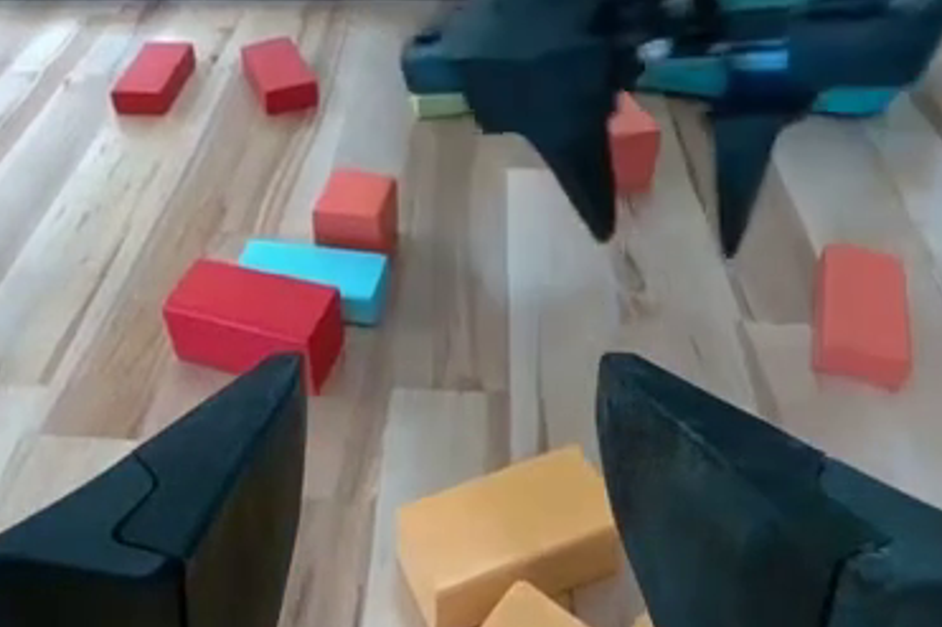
**Question:** Across the image, toward the orange-red block at [864, 310], which way does the blue block at [349, 270] need to go? Left or right?
**Answer:** right

**Question:** Is the orange-red block at [864, 310] wider than 0.082 meters in width?
**Answer:** no

